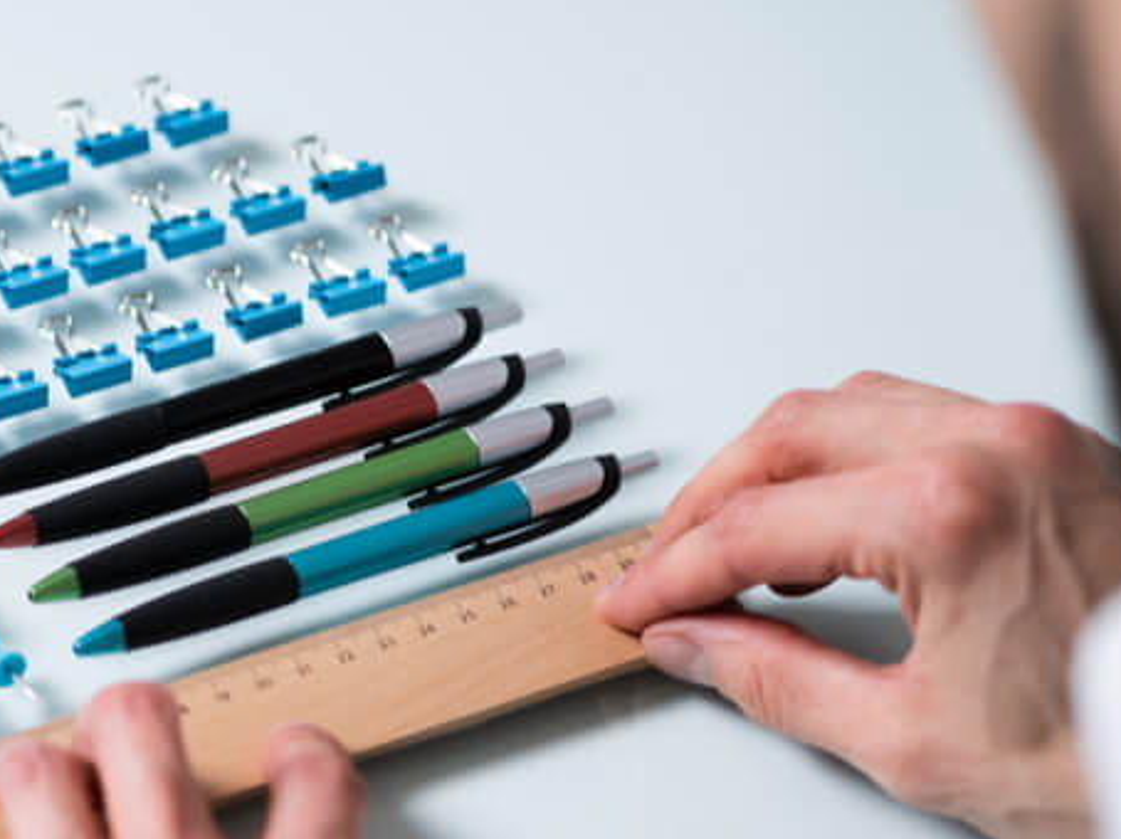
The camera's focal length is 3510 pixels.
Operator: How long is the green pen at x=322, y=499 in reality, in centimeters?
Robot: It measures roughly 14.3 centimeters.
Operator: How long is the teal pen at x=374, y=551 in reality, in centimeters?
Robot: It measures roughly 14.1 centimeters.
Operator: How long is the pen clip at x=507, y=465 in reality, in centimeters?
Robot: It measures roughly 4.3 centimeters.
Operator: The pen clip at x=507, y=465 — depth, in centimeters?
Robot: Estimated at 83.7 centimeters.
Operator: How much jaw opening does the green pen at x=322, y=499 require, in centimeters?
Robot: That'd be about 1.0 centimeters.
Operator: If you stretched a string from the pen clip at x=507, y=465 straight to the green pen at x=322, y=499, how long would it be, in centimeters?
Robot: Roughly 4.8 centimeters.
